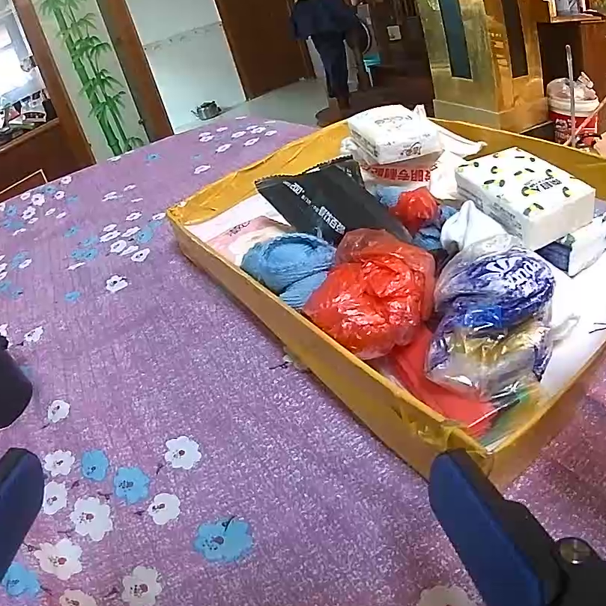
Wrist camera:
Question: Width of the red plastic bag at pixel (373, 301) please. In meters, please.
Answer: 0.048 meters

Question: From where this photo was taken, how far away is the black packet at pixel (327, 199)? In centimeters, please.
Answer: 26.7 centimeters

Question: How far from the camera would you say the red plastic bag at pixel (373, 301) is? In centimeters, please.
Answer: 19.3 centimeters

